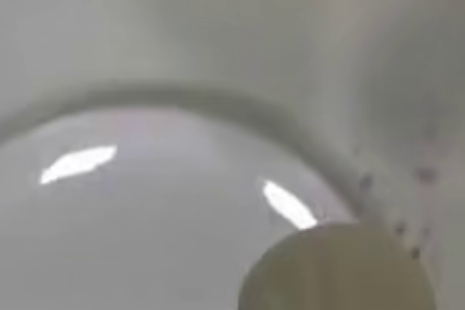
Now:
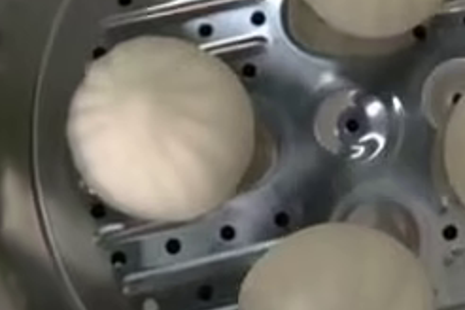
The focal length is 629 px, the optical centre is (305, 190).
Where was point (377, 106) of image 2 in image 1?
out of view
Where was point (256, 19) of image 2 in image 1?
out of view
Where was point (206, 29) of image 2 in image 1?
out of view
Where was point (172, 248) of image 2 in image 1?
out of view
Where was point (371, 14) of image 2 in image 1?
out of view
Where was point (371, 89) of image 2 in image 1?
out of view
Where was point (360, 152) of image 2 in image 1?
out of view
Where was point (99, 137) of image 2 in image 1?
out of view
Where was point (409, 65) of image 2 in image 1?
out of view
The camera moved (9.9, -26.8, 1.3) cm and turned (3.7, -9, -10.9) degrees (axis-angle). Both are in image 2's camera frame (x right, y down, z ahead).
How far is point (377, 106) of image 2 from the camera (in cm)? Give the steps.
Same point in image 1: out of view, so can't triangulate
Estimated depth ≈ 28.2 cm
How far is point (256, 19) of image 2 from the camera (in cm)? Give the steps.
Same point in image 1: out of view, so can't triangulate
Estimated depth ≈ 28.5 cm
